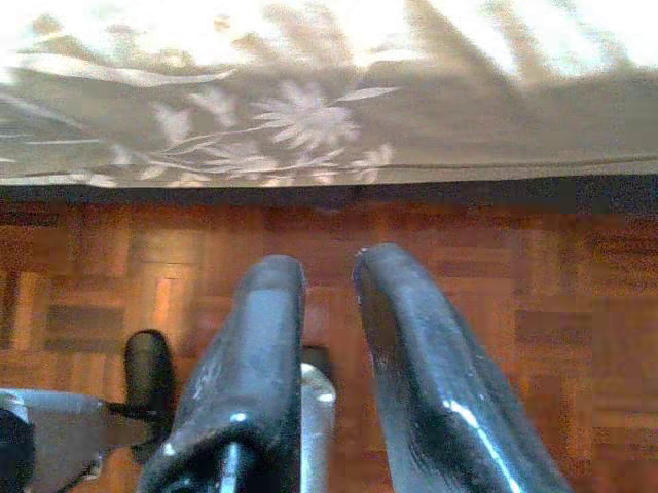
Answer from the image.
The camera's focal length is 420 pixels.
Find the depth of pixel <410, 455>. roughly 2.6 inches
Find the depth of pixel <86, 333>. roughly 28.0 inches
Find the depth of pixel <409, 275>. roughly 3.1 inches
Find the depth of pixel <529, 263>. roughly 28.2 inches
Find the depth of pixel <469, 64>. roughly 12.8 inches
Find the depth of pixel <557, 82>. roughly 13.1 inches
